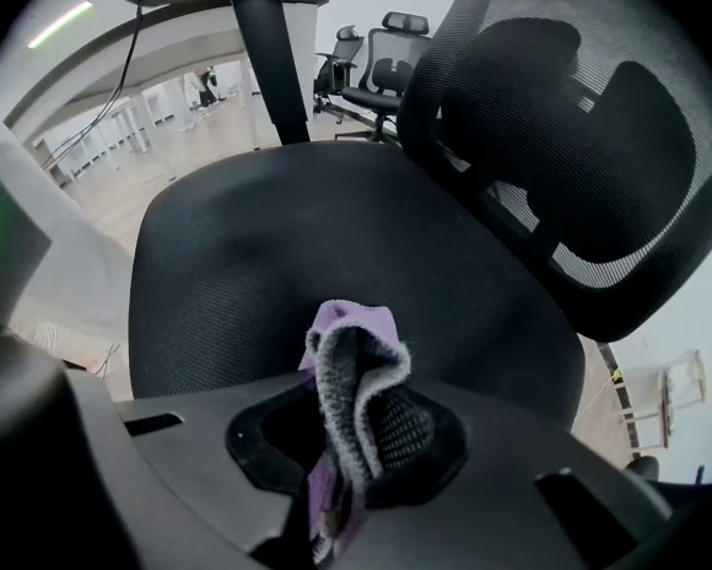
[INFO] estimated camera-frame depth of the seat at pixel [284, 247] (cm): 15
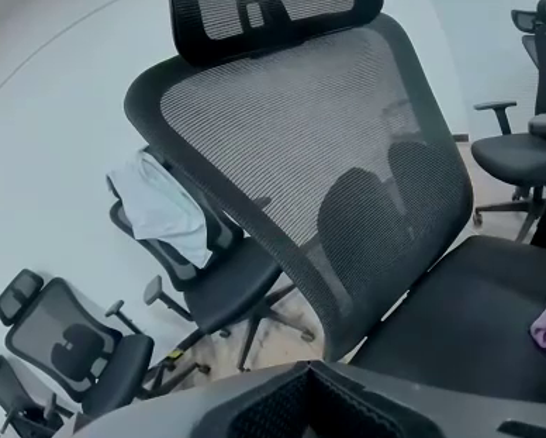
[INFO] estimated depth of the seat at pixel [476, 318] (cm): 25
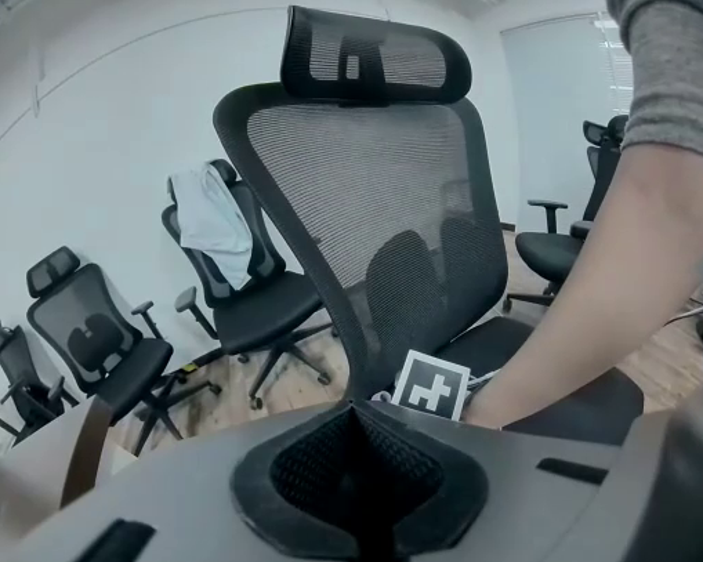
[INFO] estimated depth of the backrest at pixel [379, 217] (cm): 32
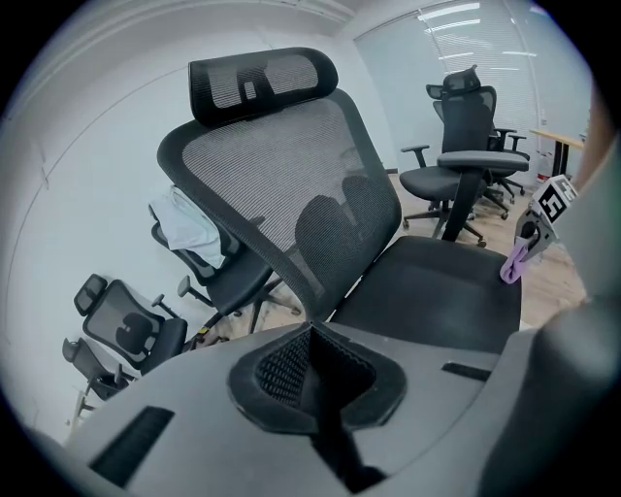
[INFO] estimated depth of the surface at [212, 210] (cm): 21
